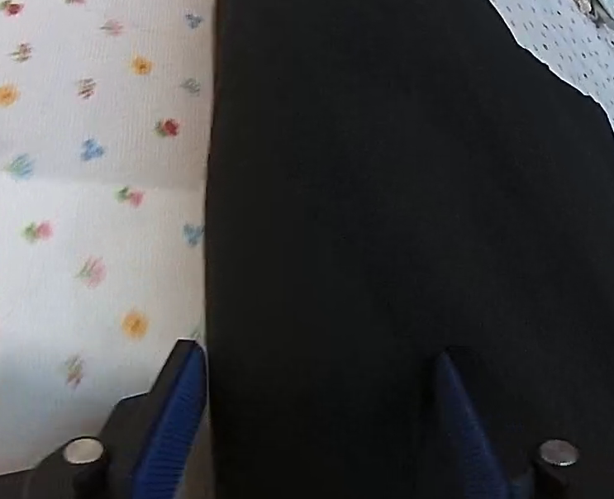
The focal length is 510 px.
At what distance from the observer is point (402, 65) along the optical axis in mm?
157

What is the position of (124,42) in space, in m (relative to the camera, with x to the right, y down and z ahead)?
(-0.064, -0.072, 0.161)

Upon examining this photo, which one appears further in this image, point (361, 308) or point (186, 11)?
point (186, 11)

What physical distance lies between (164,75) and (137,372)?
3.96 inches

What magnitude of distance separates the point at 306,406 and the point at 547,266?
0.341 feet

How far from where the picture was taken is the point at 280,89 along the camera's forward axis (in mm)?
137

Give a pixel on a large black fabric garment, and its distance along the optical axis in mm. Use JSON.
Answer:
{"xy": [402, 178], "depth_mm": 141}

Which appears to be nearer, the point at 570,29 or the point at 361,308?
the point at 361,308

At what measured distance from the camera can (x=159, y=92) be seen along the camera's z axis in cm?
16.5

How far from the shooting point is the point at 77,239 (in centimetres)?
13.4

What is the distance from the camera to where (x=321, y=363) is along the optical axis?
11.6 cm

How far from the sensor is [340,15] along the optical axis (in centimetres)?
15.2

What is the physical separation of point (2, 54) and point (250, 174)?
9.2 cm

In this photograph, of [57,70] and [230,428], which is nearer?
[230,428]

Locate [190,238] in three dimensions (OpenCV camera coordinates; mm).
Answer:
(-36, -3, 156)

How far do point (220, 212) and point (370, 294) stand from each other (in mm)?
44

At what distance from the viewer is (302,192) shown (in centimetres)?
12.8

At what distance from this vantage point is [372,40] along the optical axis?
6.07 inches
